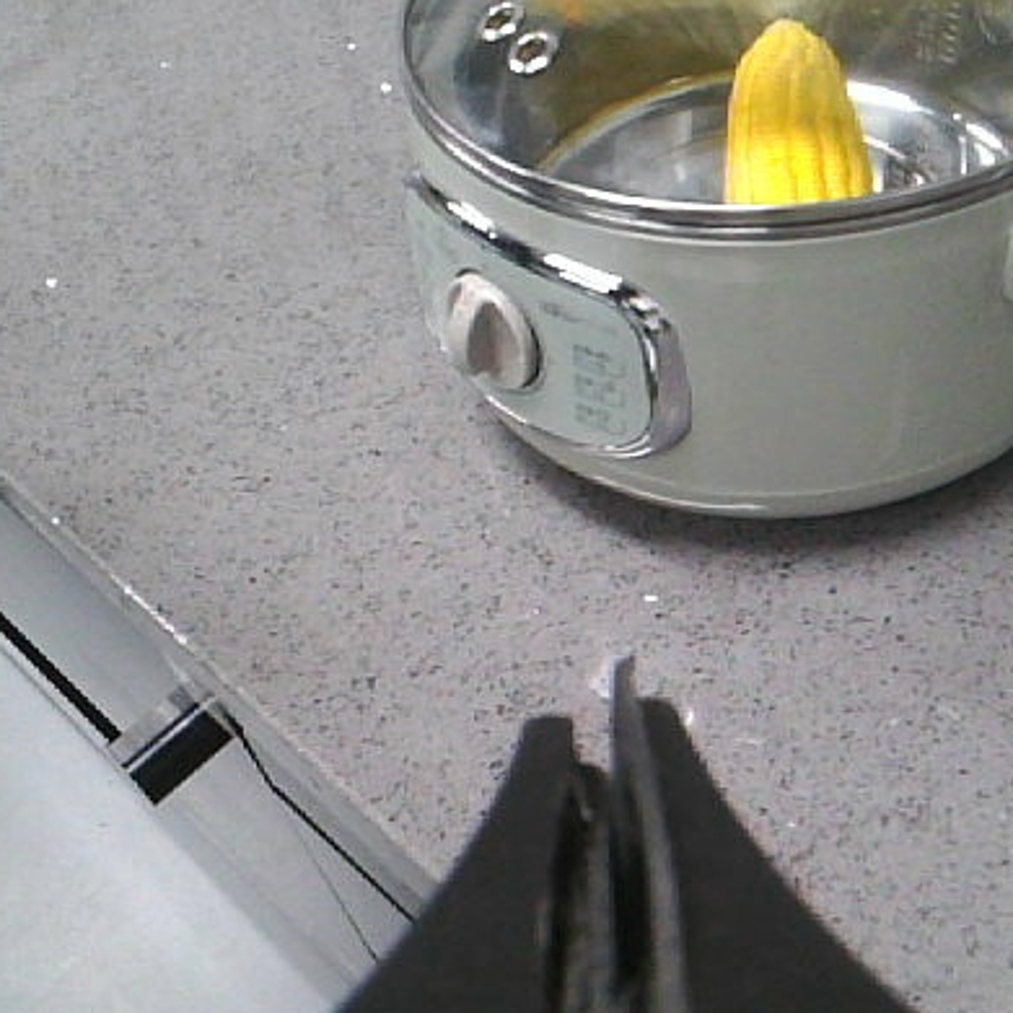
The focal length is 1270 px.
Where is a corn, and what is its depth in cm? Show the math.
Pixel: (799, 151)
Edge pixels: (729, 111), (856, 111)
Size in the image = 856 − 729 = 127 px
True size ≈ 4.5 cm
Depth = focal length × true size ÷ size in the image = 1270 × 4.5 ÷ 127 = 45.0 cm
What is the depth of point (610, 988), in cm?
10.1
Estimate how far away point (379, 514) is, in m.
0.461
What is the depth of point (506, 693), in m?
0.404
